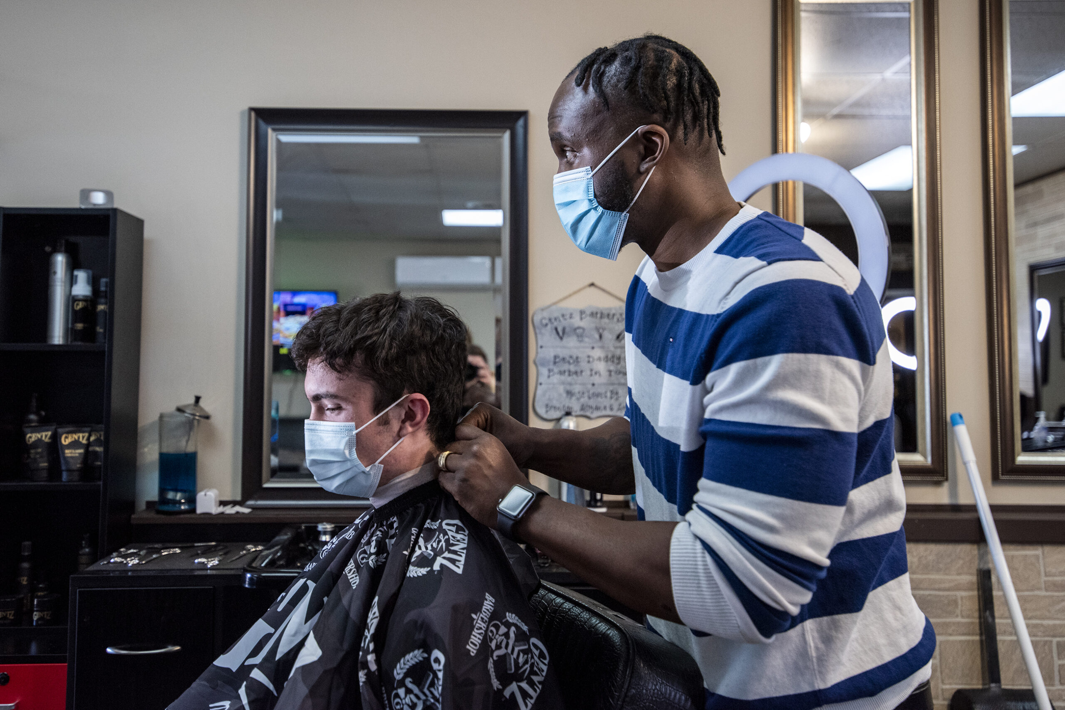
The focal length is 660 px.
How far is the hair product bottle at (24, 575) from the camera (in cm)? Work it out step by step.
Edge pixels: (25, 541), (23, 618)
True span ≈ 26.3 cm
Span in pixels = sqrt((25 - 23)^2 + (618 - 541)^2) = 77 px
Distance = focal length * true span / span in pixels = 660 * 26.3 / 77 = 225.4 cm
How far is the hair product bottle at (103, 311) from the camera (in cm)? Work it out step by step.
Edge pixels: (103, 278), (101, 344)
True span ≈ 23.2 cm
Span in pixels = sqrt((103 - 101)^2 + (344 - 278)^2) = 66 px
Distance = focal length * true span / span in pixels = 660 * 23.2 / 66 = 232.0 cm
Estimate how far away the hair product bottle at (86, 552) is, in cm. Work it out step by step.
Edge pixels: (85, 533), (85, 570)
True span ≈ 12.2 cm
Span in pixels = 570 - 533 = 37 px
Distance = focal length * true span / span in pixels = 660 * 12.2 / 37 = 217.6 cm
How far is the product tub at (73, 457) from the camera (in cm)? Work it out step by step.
Edge pixels: (73, 425), (73, 481)
True span ≈ 18.9 cm
Span in pixels = 481 - 425 = 56 px
Distance = focal length * true span / span in pixels = 660 * 18.9 / 56 = 222.7 cm
